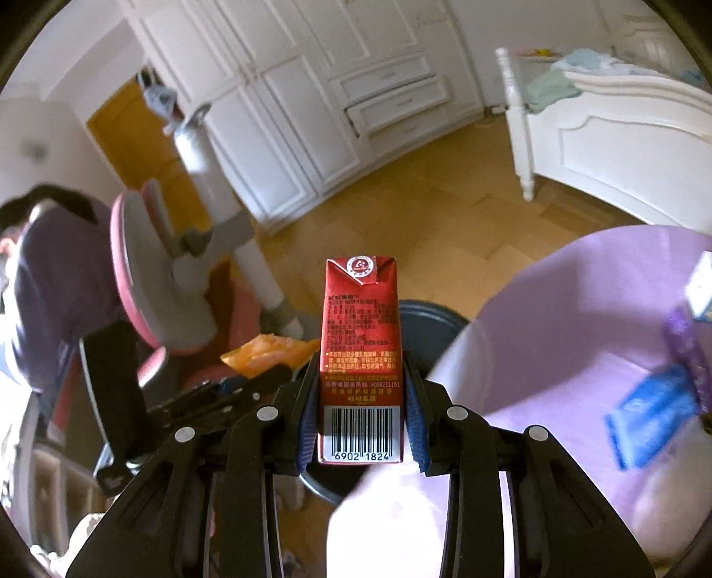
Q: Find the true width of the carton seen at [362, 356].
A: 0.031 m
